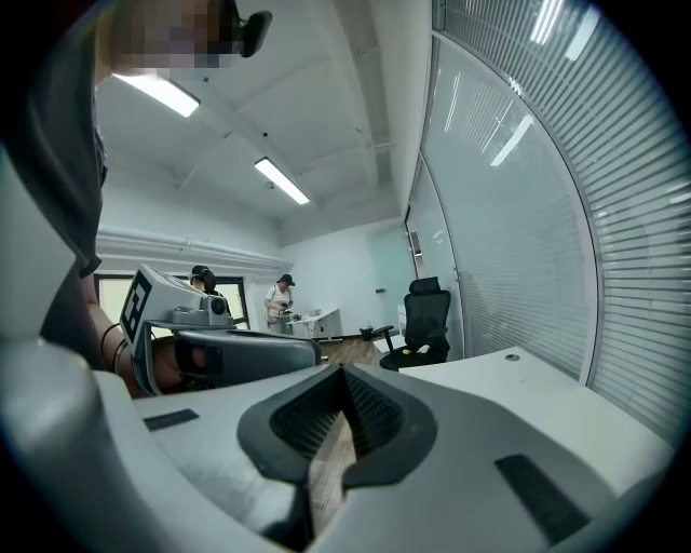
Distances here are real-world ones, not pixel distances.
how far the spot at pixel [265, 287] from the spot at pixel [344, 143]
~10.5ft
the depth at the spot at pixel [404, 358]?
~4.5ft
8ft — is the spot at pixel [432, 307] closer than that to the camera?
yes
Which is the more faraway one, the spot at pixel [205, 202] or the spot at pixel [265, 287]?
the spot at pixel [265, 287]
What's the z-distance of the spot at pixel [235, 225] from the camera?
~8.7ft
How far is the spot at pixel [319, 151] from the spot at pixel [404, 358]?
~10.1ft
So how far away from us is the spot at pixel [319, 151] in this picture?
~7.3ft
